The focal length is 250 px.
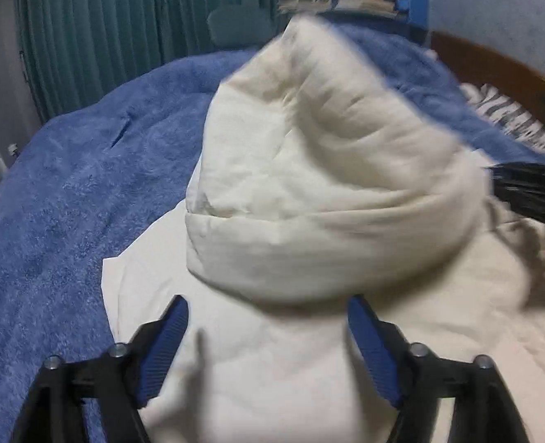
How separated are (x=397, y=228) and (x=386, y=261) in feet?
0.065

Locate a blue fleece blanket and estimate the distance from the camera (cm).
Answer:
(66, 196), 28.3 cm

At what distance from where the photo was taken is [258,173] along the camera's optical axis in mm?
183

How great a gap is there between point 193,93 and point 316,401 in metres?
0.665

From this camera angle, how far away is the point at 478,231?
0.167 metres

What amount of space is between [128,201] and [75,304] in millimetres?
154

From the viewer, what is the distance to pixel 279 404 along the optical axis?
0.350ft

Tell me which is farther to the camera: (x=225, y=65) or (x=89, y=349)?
(x=225, y=65)

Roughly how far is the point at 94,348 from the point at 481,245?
0.341 metres

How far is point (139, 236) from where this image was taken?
0.780 feet

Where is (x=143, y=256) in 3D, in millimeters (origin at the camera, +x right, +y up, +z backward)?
(-120, -31, -212)

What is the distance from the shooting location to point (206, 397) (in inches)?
4.34

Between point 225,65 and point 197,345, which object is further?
point 225,65

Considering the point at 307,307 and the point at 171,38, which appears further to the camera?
the point at 171,38

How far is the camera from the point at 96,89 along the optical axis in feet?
4.903

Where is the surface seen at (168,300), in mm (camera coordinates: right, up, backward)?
(-74, -55, -164)

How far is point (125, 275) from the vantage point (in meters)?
0.193

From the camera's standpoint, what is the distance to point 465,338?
117mm
